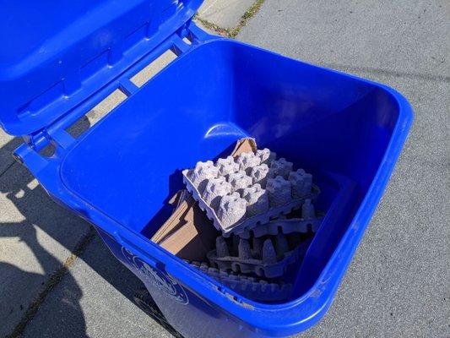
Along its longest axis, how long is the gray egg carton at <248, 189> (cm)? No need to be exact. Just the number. 28
